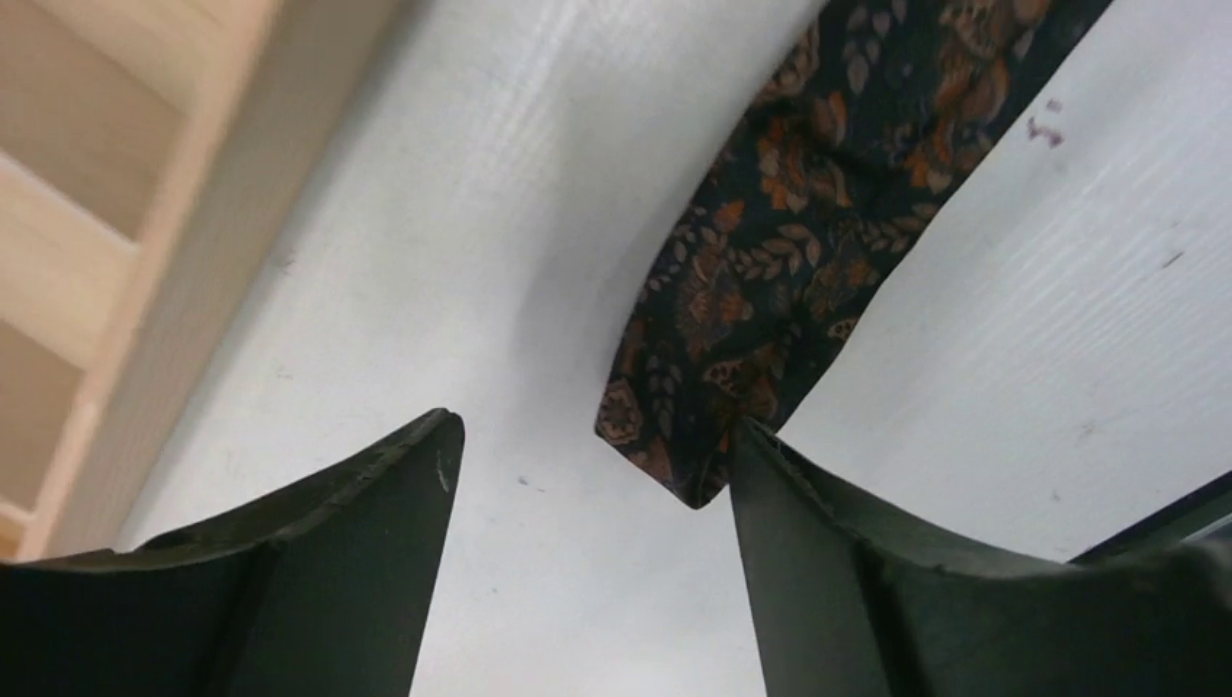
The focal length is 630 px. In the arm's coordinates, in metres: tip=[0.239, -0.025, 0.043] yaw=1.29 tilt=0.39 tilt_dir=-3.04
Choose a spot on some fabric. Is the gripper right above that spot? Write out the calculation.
Fabric: pixel (908, 79)
Going straight down, the gripper lands at: (601, 397)
Error right in the picture: about 0.061 m
Error up in the picture: about 0.075 m
Picture right, in the arm's axes = (cos(yaw), sin(yaw)) = (cos(1.29), sin(1.29)) = (0.277, 0.961)
Picture up, in the arm's axes = (-sin(yaw), cos(yaw)) = (-0.961, 0.277)
Move = error right * picture right + error up * picture up = 0.061 * (0.277, 0.961) + 0.075 * (-0.961, 0.277) = (-0.055, 0.079) m
New position = tip + move = (0.239, -0.025) + (-0.055, 0.079) = (0.184, 0.054) m
Length of the move = sqrt((-0.055)^2 + 0.079^2) = 0.096 m
Lined up (within 0.02 m)? 0.096 >= 0.02, so no
